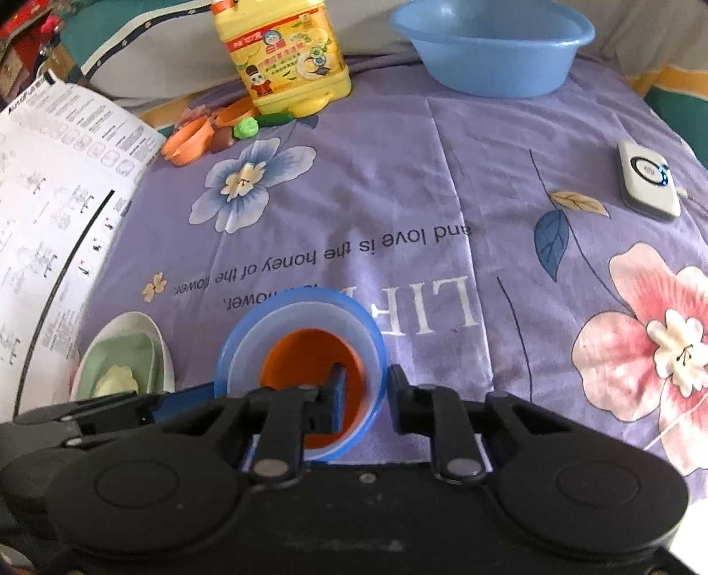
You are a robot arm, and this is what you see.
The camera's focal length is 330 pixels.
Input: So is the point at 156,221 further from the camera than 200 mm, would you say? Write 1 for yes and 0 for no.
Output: 1
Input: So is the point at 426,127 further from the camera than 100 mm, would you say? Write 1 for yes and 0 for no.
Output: 1
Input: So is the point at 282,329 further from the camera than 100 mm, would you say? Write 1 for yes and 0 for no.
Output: 1
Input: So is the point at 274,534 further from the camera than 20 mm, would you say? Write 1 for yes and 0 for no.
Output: 1
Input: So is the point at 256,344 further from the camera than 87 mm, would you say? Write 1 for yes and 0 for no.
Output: 1
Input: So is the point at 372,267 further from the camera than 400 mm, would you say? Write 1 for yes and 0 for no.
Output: 0
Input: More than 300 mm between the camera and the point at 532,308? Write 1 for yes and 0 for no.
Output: 0
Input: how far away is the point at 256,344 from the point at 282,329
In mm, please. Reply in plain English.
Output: My estimate is 17 mm.
